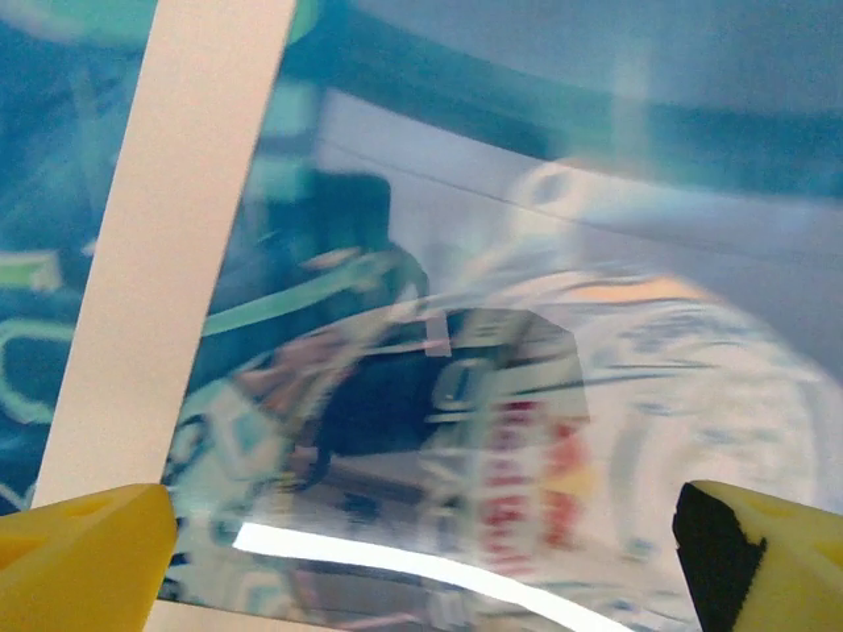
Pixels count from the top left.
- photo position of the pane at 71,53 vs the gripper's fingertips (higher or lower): higher
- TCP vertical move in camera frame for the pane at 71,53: up
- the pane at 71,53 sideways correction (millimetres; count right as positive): -70
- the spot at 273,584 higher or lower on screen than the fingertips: lower
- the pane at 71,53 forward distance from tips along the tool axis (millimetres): 44
